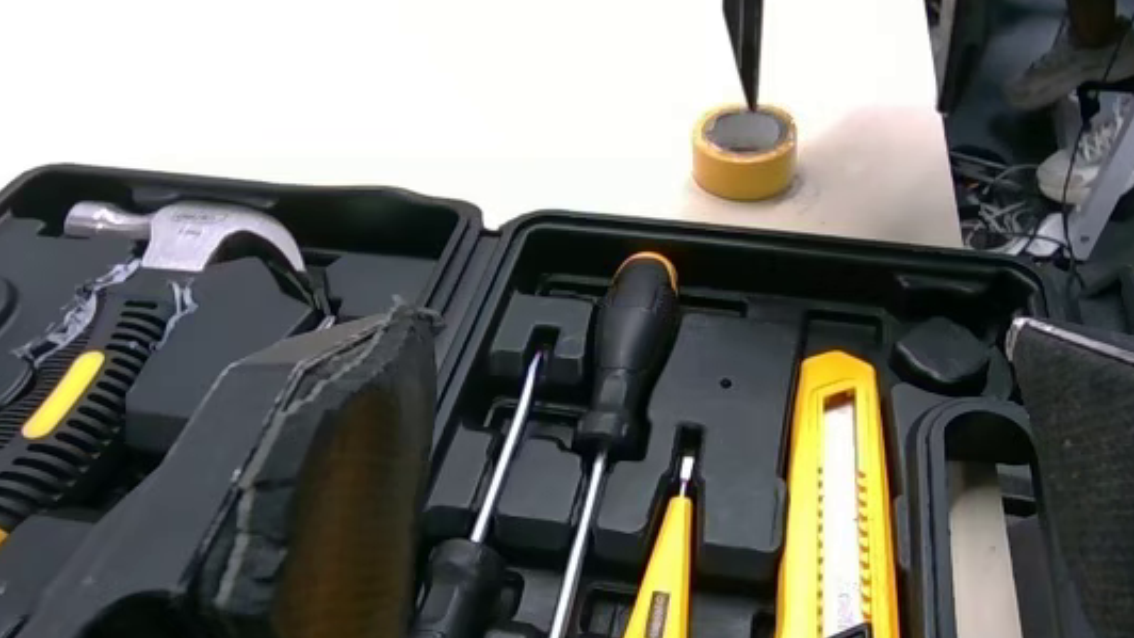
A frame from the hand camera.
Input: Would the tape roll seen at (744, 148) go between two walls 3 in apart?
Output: yes
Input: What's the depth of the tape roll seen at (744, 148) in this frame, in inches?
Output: 14.1 in
